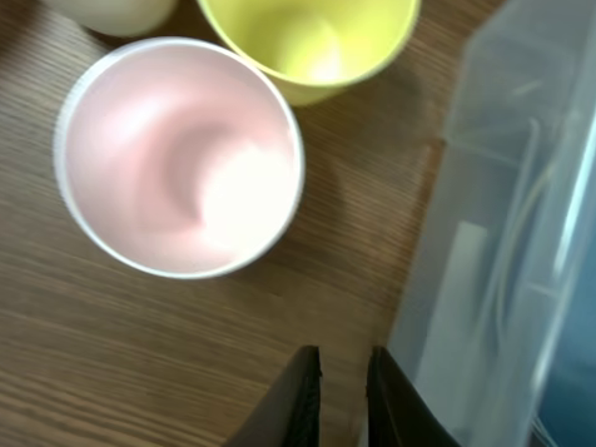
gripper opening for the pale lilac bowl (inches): 3.2
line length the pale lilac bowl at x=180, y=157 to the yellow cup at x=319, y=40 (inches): 3.8
